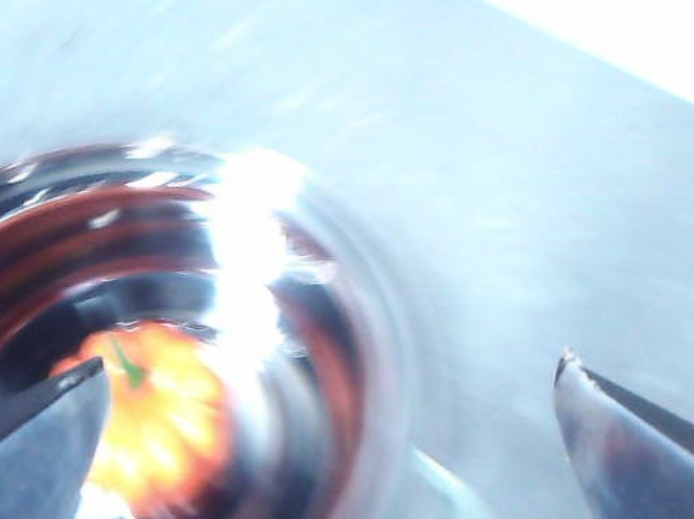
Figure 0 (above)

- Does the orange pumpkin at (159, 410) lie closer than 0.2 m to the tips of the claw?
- Yes.
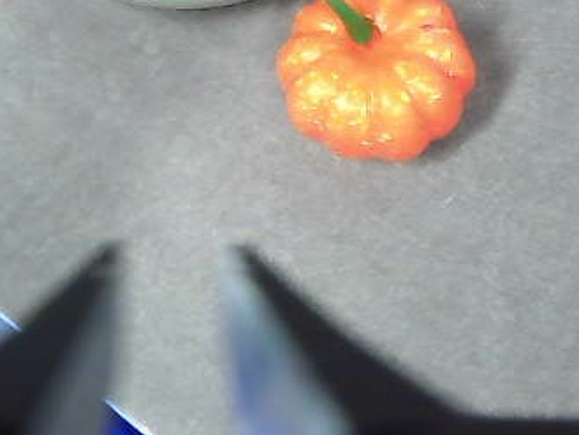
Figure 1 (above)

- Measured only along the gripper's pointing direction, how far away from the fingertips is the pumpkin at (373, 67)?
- Around 0.197 m.
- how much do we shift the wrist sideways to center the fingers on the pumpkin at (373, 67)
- 0.083 m right.
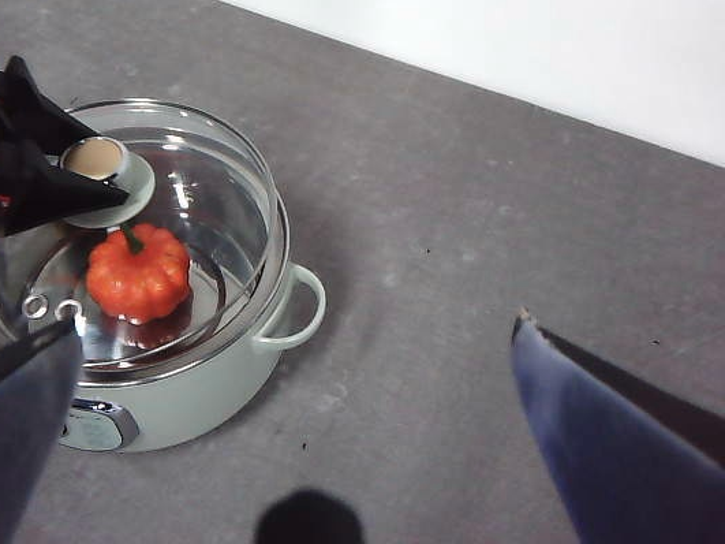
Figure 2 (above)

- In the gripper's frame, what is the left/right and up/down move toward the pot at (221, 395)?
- 0.055 m left; 0.213 m down.
